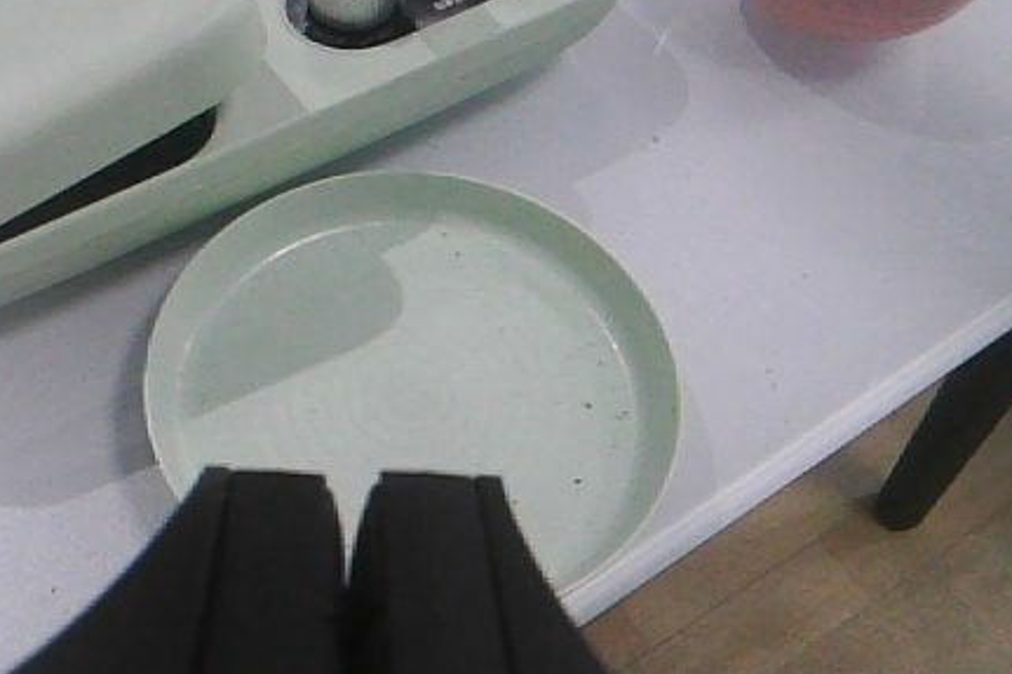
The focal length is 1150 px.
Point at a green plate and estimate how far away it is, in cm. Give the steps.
Position in the image: (376, 322)
Edges: (168, 297), (676, 424)
Apparent size = √((676 - 168)² + (424 - 297)²) = 524 px
Actual size ≈ 18.5 cm
Depth = focal length × actual size / apparent size = 1150 × 18.5 / 524 = 40.6 cm
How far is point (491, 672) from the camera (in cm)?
8.4
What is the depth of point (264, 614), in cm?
9.1
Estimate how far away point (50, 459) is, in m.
0.398
